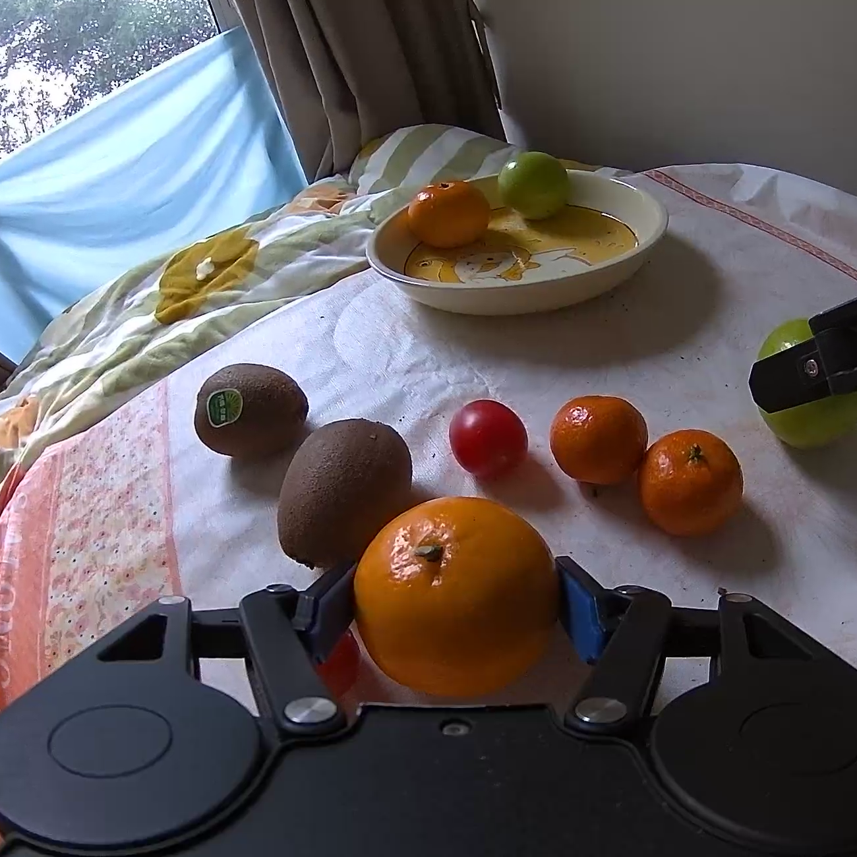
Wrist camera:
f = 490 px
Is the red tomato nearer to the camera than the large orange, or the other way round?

large orange

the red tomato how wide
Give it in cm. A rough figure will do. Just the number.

3

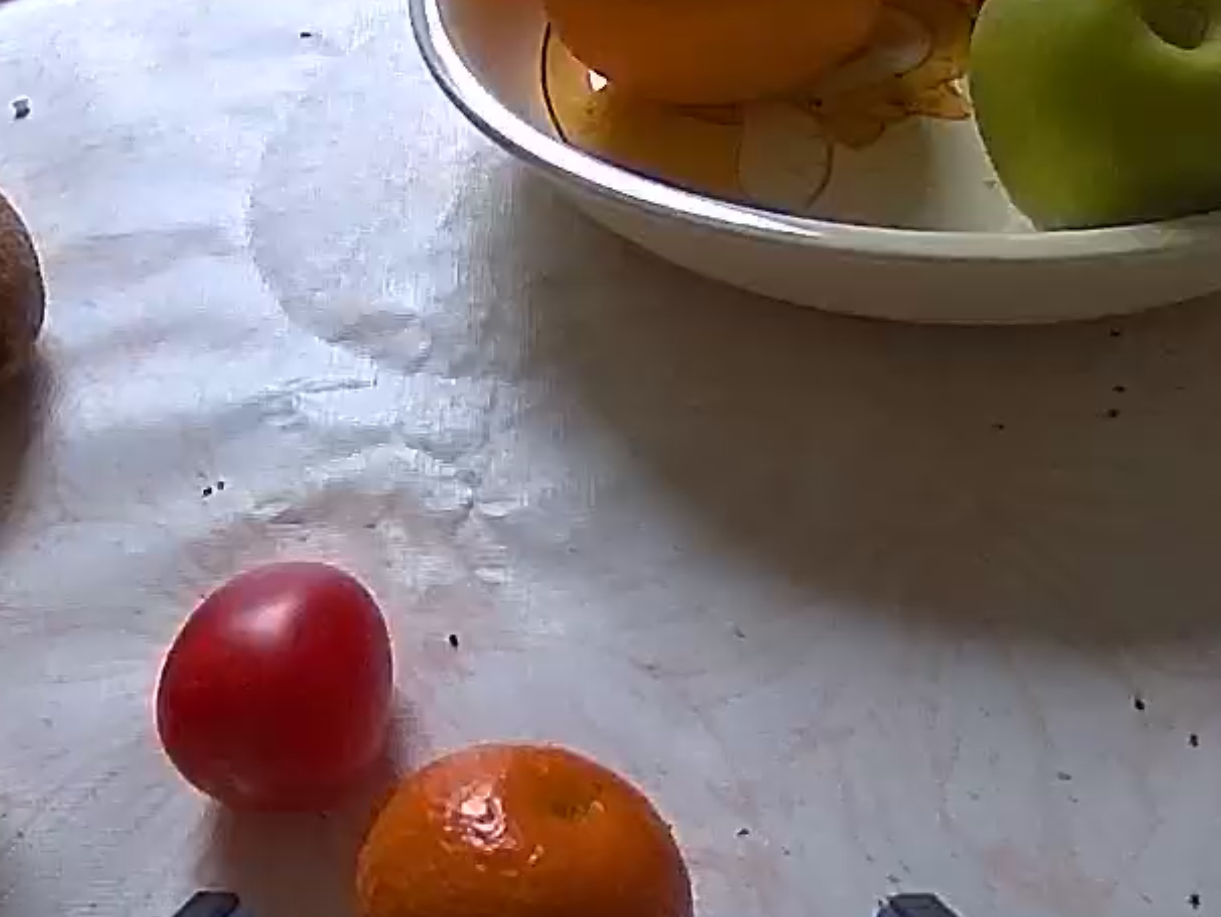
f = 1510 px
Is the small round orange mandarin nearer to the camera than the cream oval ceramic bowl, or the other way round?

small round orange mandarin

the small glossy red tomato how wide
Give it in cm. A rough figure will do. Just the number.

3

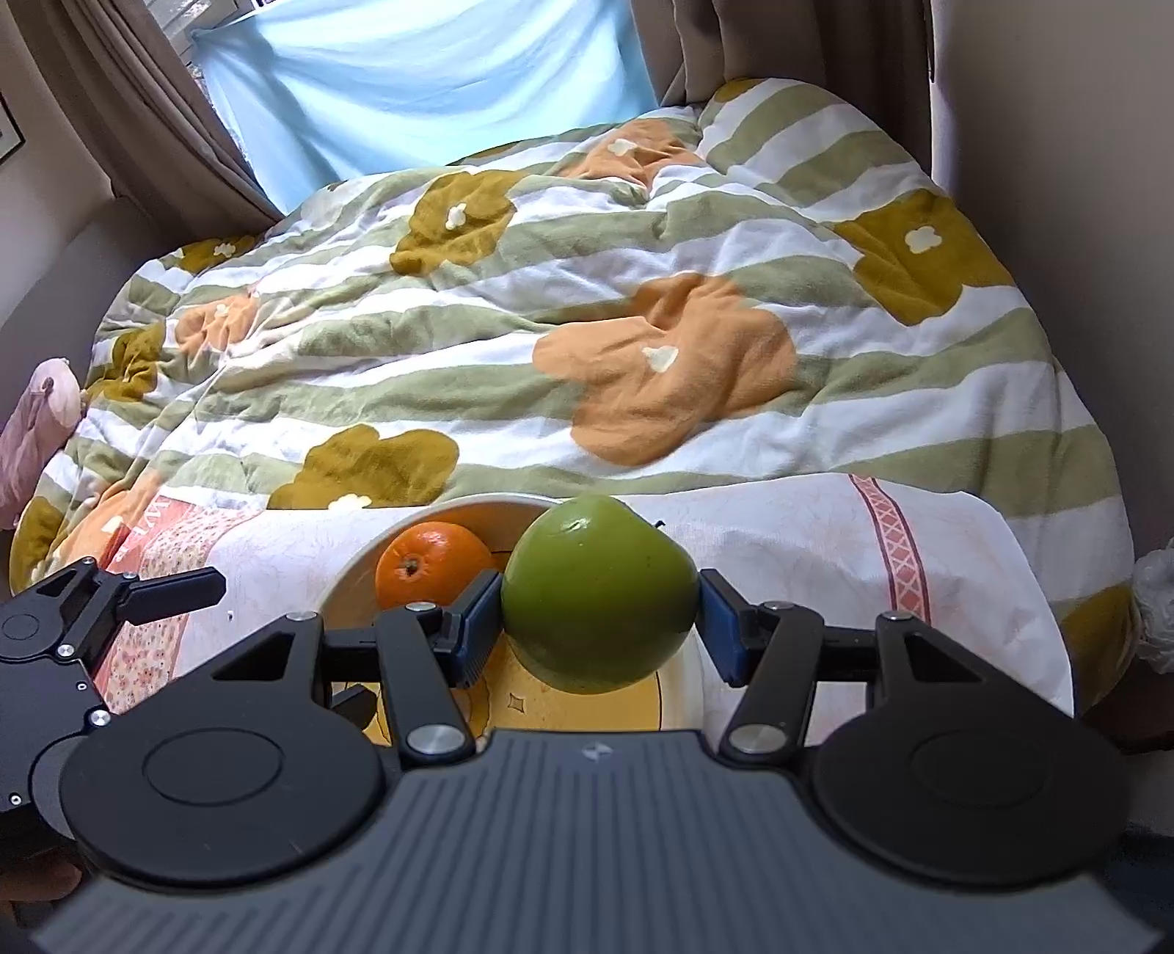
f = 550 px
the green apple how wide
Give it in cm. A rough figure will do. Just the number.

5

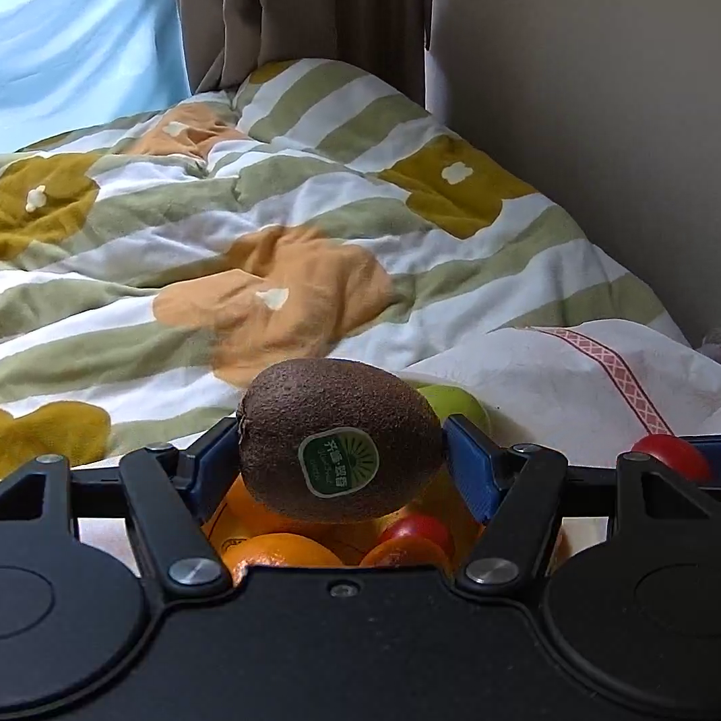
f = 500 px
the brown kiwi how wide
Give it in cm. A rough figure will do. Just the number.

6

